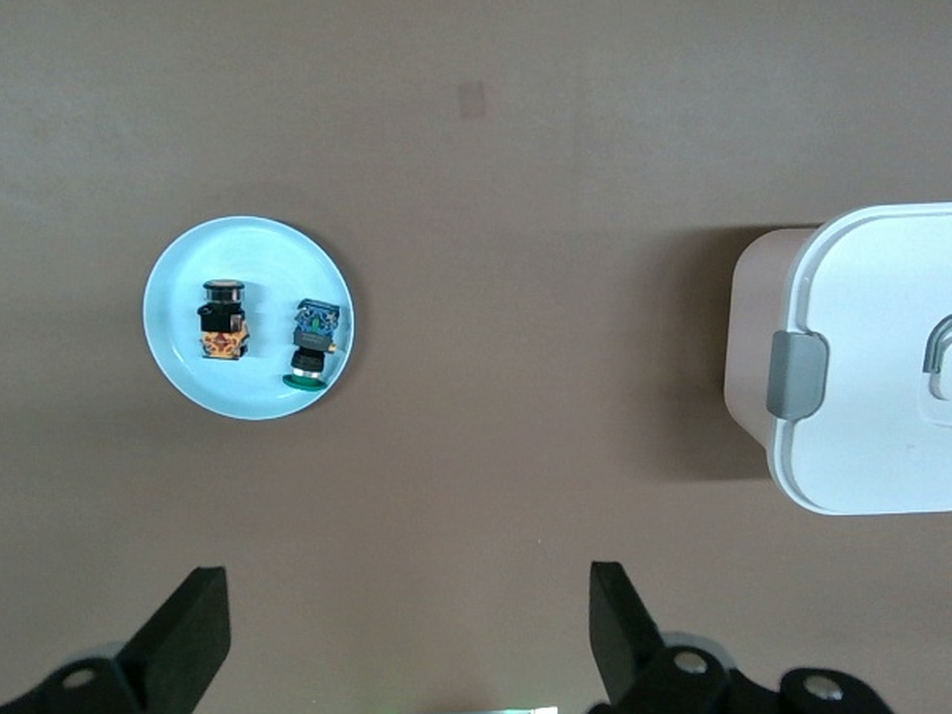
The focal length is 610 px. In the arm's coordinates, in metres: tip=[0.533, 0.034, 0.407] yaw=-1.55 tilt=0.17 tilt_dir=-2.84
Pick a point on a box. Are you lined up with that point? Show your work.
Box: at (873, 433)
Where the gripper would land: (419, 303)
Gap right in the image ≈ 0.335 m
Gap up in the image ≈ -0.081 m
Image right, in the arm's axes = (cos(yaw), sin(yaw)) = (cos(-1.55), sin(-1.55)) = (0.021, -1.000)
Image up, in the arm's axes = (-sin(yaw), cos(yaw)) = (1.000, 0.021)
Move = gap right × image right + gap up × image up = 0.335 × (0.021, -1.000) + (-0.081) × (1.000, 0.021) = (-0.074, -0.337) m
New position = tip + move = (0.533, 0.034) + (-0.074, -0.337) = (0.459, -0.303) m
Length of the move = √((-0.074)² + (-0.337)²) = 0.345 m
Lined up (within 0.02 m)? 0.345 ≥ 0.02, so no
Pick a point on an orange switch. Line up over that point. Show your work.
Orange switch: at (223, 324)
Where the gripper would land: (419, 303)
Gap right in the image ≈ -0.170 m
Gap up in the image ≈ -0.008 m
Image right, in the arm's axes = (cos(yaw), sin(yaw)) = (cos(-1.55), sin(-1.55)) = (0.021, -1.000)
Image up, in the arm's axes = (-sin(yaw), cos(yaw)) = (1.000, 0.021)
Move = gap right × image right + gap up × image up = -0.170 × (0.021, -1.000) + (-0.008) × (1.000, 0.021) = (-0.012, 0.170) m
New position = tip + move = (0.533, 0.034) + (-0.012, 0.170) = (0.521, 0.204) m
Length of the move = √((-0.012)² + 0.170²) = 0.170 m
Lined up before the move (within 0.02 m)? 0.170 ≥ 0.02, so no
